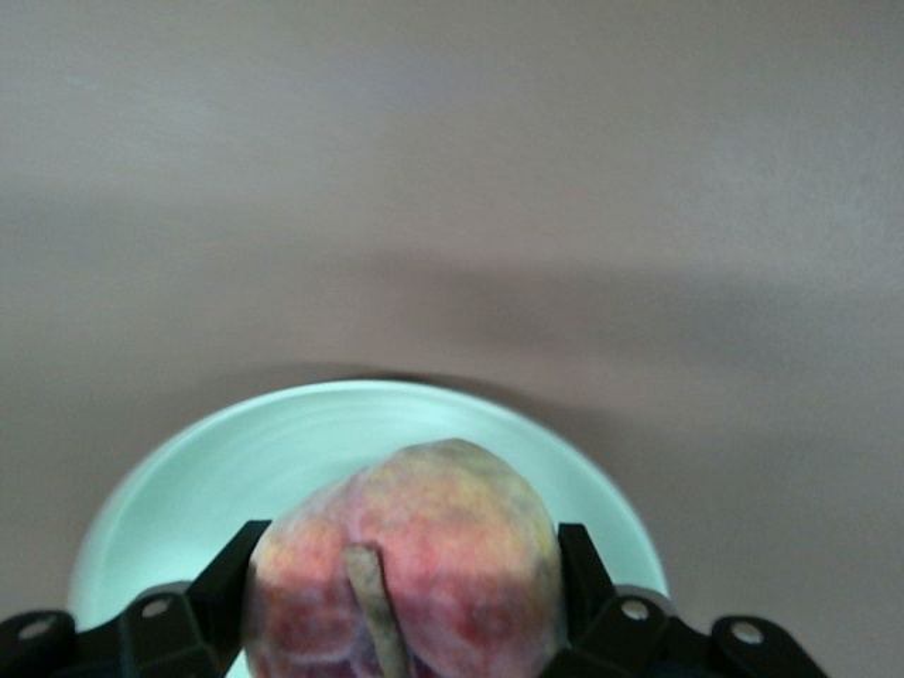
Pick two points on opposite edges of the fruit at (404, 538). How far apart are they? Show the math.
Real size ~ 4.3 cm
Endpoints: (404, 449), (404, 641)
Size in pixels = 641 - 449 = 192 px
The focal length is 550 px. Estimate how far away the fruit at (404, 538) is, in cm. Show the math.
Distance from the camera = focal length * real size / size in pixels = 550 * 4.3 / 192 = 12.3 cm
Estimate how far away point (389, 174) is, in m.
0.20
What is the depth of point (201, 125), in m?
0.19
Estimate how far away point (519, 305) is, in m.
0.20
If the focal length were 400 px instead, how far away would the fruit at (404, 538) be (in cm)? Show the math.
Distance from the camera = focal length * real size / size in pixels = 400 * 4.3 / 192 = 9.0 cm
